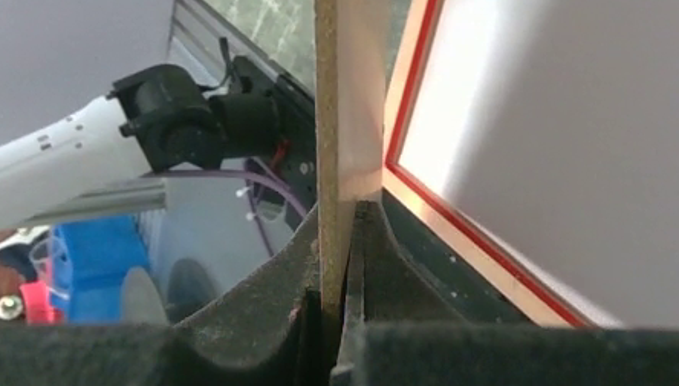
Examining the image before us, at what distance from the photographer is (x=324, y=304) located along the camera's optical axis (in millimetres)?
89

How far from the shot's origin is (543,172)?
401mm

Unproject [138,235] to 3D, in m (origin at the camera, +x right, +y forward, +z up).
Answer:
(-0.313, 1.069, -0.063)

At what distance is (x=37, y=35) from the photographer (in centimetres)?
79.0

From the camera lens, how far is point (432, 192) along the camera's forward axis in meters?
0.489

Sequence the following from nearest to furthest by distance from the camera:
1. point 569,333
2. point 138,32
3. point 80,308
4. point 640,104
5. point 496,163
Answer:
point 569,333 → point 640,104 → point 496,163 → point 138,32 → point 80,308

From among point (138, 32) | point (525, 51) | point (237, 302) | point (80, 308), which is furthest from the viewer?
point (80, 308)

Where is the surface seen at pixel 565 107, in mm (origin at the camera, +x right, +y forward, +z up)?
(133, 381, 50)

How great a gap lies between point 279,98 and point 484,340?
62.1 cm

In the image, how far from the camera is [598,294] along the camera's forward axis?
38.0 cm

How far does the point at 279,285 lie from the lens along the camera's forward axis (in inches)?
3.70

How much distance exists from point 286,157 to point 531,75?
11.75 inches

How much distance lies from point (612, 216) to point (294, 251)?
0.302m

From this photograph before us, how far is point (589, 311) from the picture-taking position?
0.387 meters

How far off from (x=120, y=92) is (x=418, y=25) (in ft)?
0.865

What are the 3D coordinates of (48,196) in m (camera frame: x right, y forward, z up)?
(-0.234, 0.550, -0.002)

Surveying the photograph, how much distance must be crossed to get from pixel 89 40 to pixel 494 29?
1.919ft

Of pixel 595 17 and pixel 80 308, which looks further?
pixel 80 308

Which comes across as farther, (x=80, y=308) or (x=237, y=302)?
(x=80, y=308)

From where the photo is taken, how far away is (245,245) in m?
0.762

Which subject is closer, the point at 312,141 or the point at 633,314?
the point at 633,314

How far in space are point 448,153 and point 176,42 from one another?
1.690 ft

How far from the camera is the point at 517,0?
0.399m
